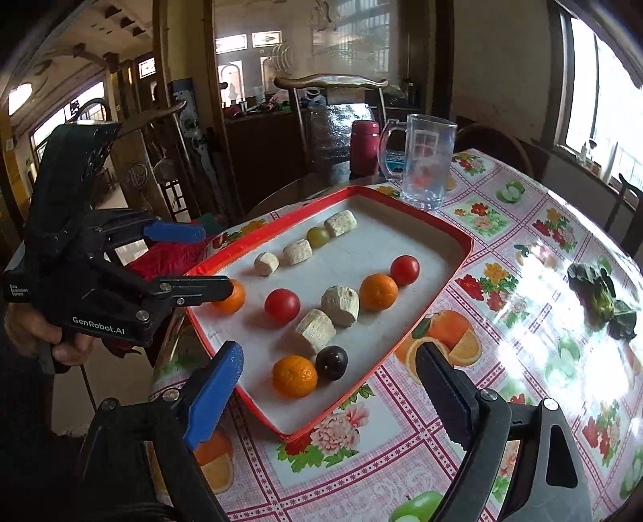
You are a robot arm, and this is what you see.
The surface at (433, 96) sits 1317 mm from the camera.
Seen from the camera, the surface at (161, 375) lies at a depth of 187 mm.
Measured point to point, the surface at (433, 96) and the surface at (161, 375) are 2018 mm apart.
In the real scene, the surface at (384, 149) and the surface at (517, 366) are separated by 357 mm, point to point.
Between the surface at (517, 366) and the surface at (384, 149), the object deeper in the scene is the surface at (384, 149).
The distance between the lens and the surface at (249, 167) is 1131 mm.
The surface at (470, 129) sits 1356 mm from the camera.
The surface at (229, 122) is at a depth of 946 mm.
